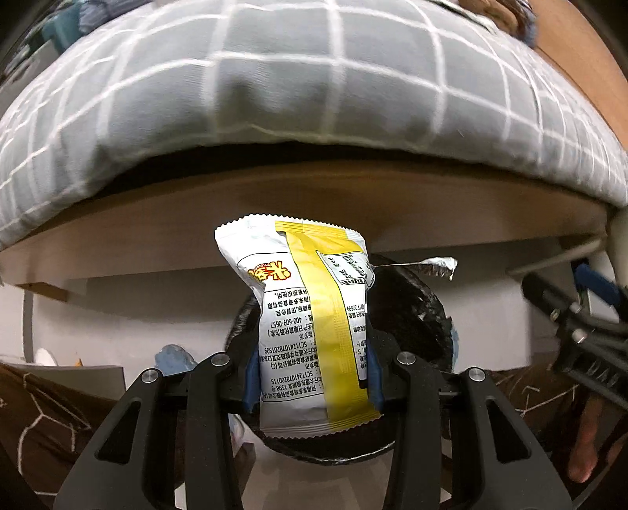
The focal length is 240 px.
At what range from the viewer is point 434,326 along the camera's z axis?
26.9cm

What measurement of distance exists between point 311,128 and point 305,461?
0.334 m

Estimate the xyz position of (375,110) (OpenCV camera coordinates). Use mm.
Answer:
(26, -60, 84)

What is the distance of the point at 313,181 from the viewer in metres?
0.153

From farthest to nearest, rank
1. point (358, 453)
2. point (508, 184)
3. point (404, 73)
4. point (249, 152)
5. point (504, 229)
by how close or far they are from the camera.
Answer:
point (504, 229)
point (358, 453)
point (508, 184)
point (249, 152)
point (404, 73)

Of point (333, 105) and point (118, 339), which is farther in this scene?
point (118, 339)

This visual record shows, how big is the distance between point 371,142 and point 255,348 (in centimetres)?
10.2

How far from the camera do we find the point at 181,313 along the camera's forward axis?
0.516m

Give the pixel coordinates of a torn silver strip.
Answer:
[423,266]

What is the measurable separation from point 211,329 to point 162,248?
1.162 feet

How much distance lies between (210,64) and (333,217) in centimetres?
15.7

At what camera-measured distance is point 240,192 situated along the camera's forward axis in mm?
154

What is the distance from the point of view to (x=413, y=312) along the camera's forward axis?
0.948 ft

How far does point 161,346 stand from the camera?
19.12 inches

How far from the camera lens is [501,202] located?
194 mm

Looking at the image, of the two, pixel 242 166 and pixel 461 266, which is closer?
pixel 242 166

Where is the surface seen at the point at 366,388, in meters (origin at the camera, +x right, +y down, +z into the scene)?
(0.022, 0.052, 0.085)

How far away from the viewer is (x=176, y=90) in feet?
0.205
